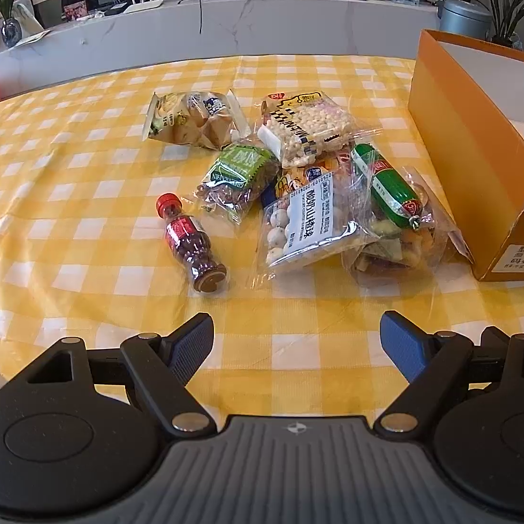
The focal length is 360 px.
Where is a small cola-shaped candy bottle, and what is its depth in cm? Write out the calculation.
Pixel: (187, 241)
Edge pixels: (172, 252), (205, 232)
Apparent size = √((205 - 172)² + (252 - 232)²) = 39 px
True size ≈ 2.9 cm
Depth = focal length · true size / apparent size = 360 · 2.9 / 39 = 26.8 cm
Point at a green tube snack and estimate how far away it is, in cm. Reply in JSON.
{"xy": [393, 194], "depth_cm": 21.5}
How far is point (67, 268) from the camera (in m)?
0.262
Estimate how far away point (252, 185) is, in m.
0.292
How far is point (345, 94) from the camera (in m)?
0.465
